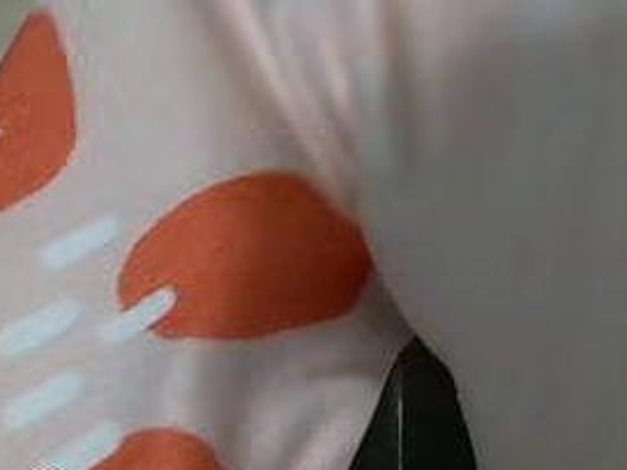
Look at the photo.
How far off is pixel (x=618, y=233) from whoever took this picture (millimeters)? 78 mm
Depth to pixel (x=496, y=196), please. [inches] 3.7 in
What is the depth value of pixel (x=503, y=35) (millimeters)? 104 mm
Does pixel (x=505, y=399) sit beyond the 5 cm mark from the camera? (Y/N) Y
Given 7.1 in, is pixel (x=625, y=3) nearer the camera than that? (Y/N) Y
